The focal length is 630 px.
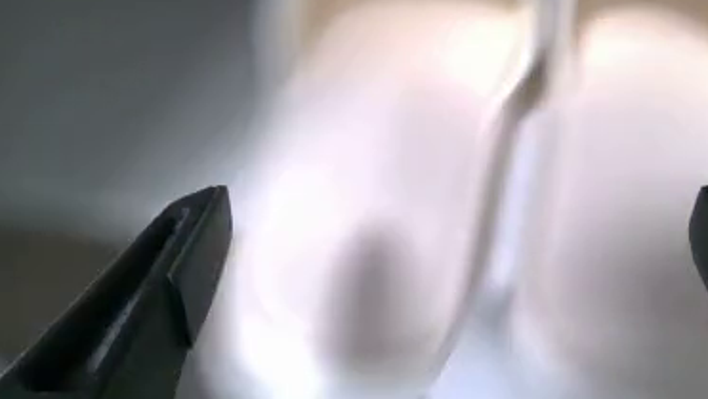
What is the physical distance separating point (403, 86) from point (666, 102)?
0.089 meters

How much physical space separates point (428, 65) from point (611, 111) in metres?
0.064

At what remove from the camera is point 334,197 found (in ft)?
0.651

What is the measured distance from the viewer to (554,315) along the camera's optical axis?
0.171 m

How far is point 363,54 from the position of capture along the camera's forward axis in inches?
8.87

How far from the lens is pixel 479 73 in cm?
21.6

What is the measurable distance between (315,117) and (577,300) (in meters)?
0.104

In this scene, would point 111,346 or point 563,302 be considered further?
point 563,302

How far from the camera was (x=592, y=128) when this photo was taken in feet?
0.650

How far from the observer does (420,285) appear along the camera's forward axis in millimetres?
182

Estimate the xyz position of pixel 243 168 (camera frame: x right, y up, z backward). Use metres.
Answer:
(-0.038, 0.010, -0.223)

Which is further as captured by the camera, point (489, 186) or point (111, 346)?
point (489, 186)

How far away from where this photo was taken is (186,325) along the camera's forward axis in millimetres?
105

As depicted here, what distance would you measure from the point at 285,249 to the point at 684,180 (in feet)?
0.409

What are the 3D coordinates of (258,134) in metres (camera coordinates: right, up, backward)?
(-0.033, 0.023, -0.229)

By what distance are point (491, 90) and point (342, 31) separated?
0.059 meters

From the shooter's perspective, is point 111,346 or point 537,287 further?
point 537,287

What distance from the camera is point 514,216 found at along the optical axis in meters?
0.190

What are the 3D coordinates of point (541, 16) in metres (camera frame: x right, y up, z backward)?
(0.066, 0.064, -0.216)

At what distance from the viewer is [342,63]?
22.4 cm
